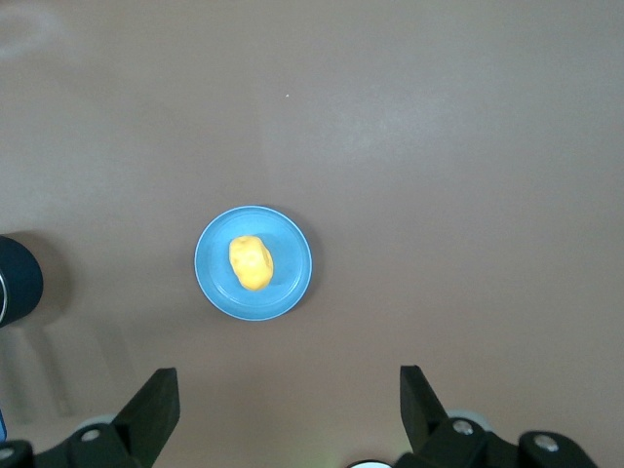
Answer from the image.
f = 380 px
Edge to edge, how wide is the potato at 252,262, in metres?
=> 0.064 m
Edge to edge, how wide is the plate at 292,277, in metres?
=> 0.199 m
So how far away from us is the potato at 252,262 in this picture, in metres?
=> 0.588 m
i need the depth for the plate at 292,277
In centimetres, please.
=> 64.1 cm
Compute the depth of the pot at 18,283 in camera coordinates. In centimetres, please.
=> 60.7 cm
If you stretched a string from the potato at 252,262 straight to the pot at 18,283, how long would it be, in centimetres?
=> 38.6 cm
